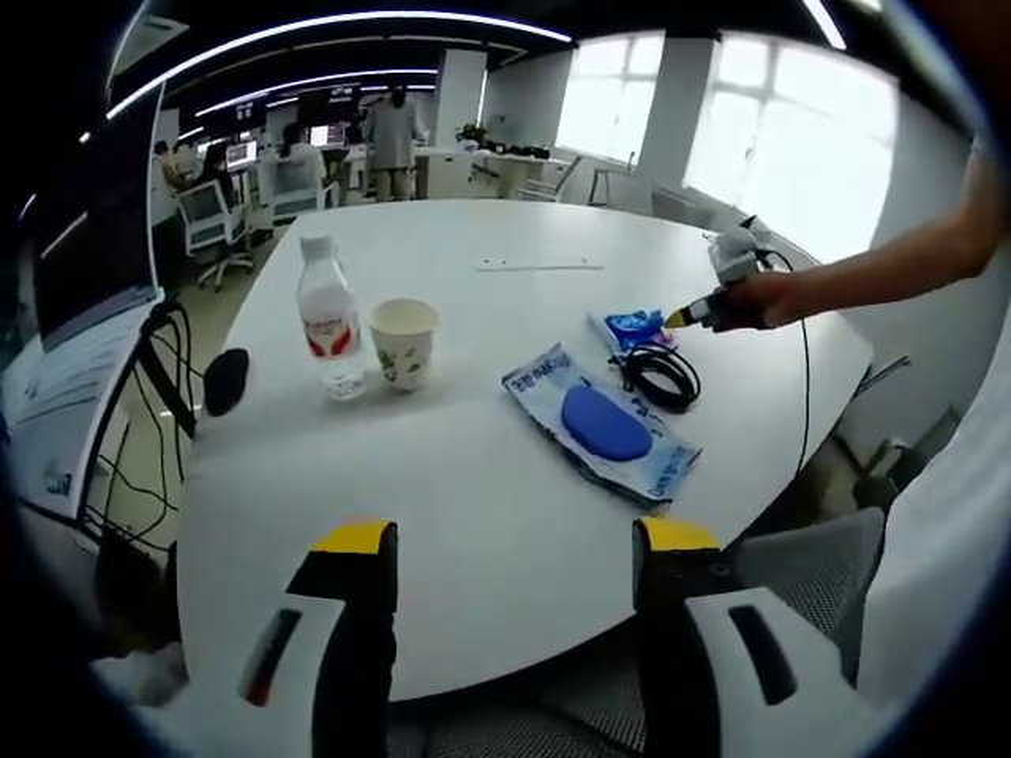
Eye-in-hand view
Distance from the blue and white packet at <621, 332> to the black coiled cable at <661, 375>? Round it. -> 8 centimeters
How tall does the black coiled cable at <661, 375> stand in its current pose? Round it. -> 2 centimeters
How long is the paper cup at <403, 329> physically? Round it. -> 9 centimeters
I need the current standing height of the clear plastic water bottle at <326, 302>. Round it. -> 17 centimeters
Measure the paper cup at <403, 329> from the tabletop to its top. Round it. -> 8 centimeters
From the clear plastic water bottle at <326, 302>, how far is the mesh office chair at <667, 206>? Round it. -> 274 centimeters
